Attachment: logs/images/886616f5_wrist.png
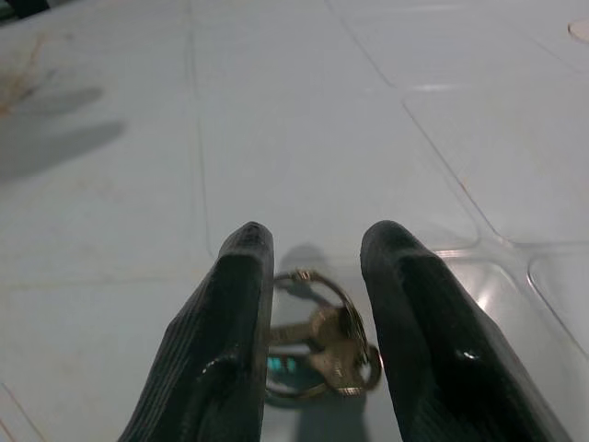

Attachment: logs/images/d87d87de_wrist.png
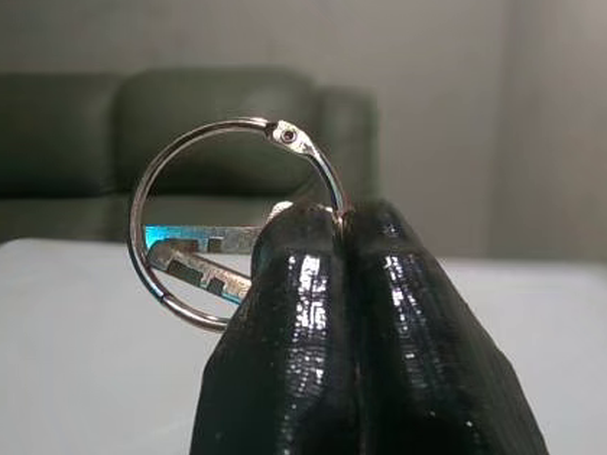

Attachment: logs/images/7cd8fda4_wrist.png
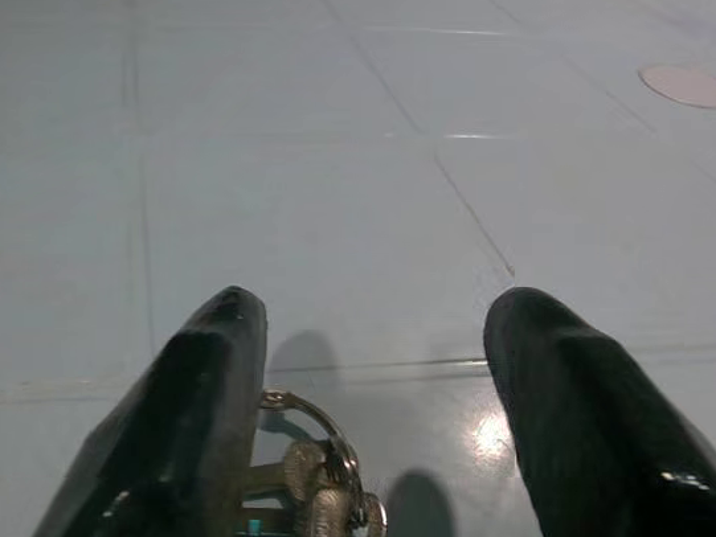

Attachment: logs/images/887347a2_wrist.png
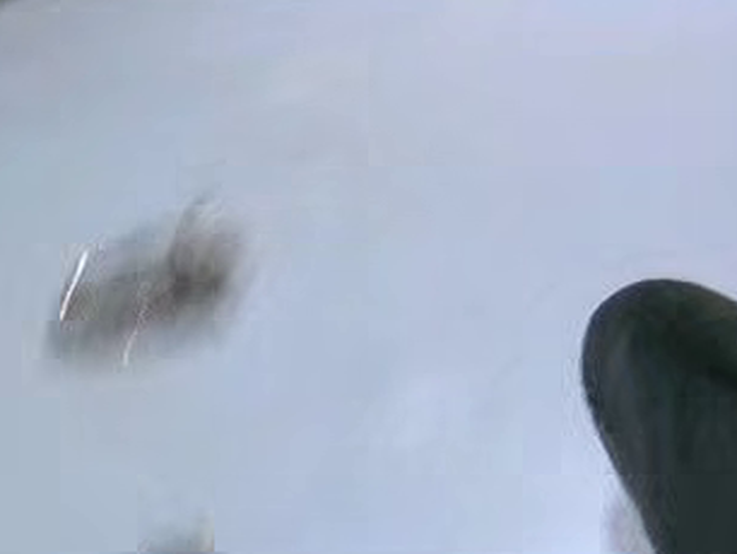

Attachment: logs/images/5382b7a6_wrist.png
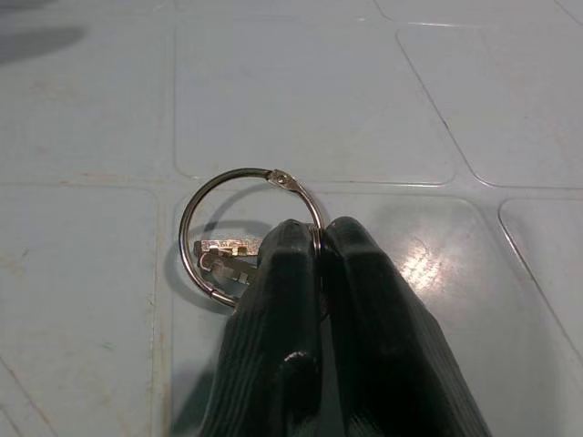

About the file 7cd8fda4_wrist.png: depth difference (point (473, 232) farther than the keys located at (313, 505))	0.076 m
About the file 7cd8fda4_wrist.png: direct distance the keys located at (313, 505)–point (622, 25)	0.346 m
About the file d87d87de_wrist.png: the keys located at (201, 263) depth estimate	0.114 m
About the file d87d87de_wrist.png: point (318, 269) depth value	0.074 m
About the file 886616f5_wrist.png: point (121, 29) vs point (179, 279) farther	point (121, 29)
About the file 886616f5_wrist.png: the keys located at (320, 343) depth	0.107 m
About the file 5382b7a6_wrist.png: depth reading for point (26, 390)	0.086 m
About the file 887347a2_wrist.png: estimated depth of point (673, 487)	0.092 m
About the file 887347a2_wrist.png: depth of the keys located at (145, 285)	0.238 m
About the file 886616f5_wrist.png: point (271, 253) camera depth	0.083 m
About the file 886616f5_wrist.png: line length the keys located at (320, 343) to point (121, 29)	0.274 m
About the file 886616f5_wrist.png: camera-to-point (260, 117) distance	0.192 m
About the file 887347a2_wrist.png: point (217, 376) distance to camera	0.204 m
